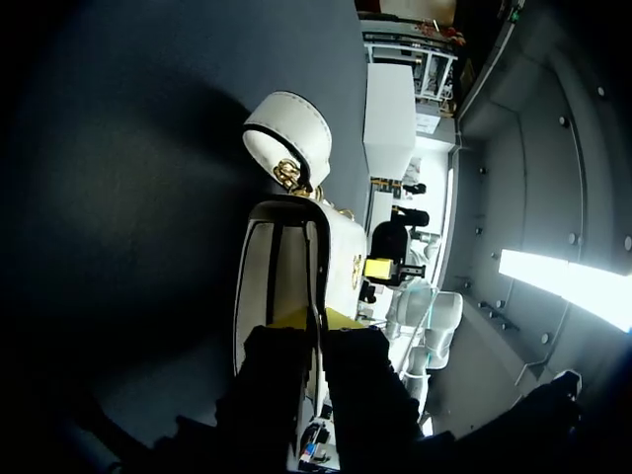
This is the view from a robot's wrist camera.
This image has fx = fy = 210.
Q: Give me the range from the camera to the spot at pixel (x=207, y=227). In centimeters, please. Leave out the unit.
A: 8.3
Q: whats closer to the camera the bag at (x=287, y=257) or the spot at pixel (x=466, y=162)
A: bag at (x=287, y=257)
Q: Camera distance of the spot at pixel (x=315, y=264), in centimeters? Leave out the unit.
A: 10.6
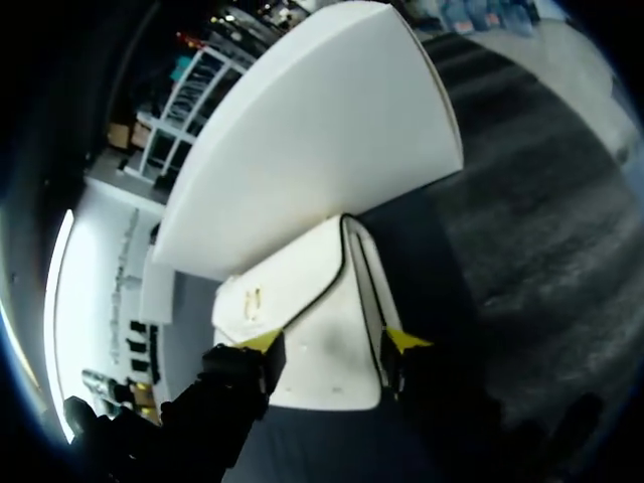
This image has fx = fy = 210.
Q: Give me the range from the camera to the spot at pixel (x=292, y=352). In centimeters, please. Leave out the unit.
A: 12.9
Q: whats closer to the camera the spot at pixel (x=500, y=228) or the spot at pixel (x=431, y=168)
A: spot at pixel (x=500, y=228)
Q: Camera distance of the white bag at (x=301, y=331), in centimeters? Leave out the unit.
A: 13.0
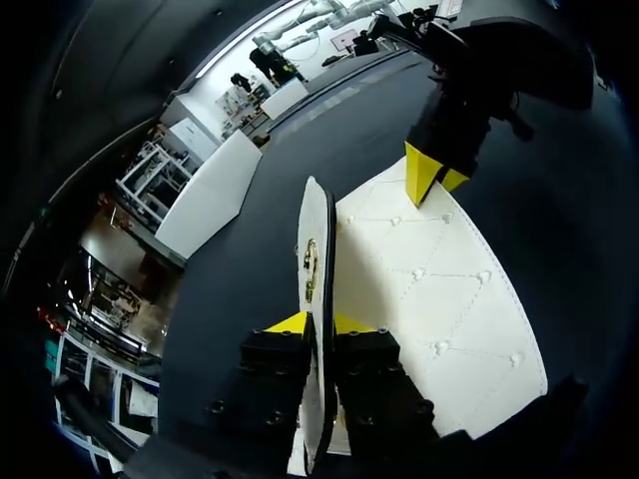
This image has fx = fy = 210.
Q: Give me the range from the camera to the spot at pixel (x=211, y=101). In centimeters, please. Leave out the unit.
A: 412.4
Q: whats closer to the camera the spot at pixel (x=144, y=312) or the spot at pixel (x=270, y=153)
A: spot at pixel (x=270, y=153)
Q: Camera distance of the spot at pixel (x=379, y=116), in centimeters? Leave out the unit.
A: 37.8
